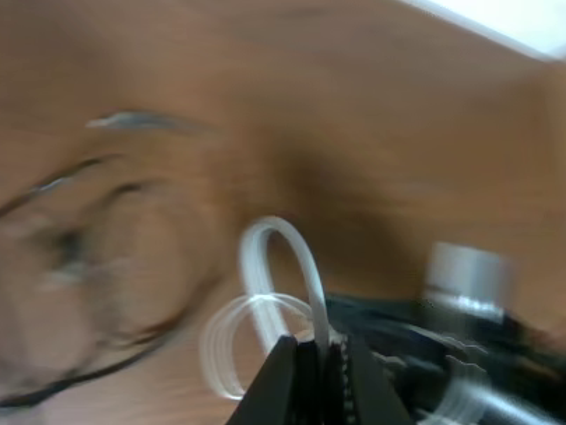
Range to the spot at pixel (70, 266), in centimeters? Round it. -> 37
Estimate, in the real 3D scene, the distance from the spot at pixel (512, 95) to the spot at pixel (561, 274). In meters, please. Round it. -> 0.33
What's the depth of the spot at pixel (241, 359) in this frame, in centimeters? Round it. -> 43
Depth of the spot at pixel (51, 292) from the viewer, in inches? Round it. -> 14
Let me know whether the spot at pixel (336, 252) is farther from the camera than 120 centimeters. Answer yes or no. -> no
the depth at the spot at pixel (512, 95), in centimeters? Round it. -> 79
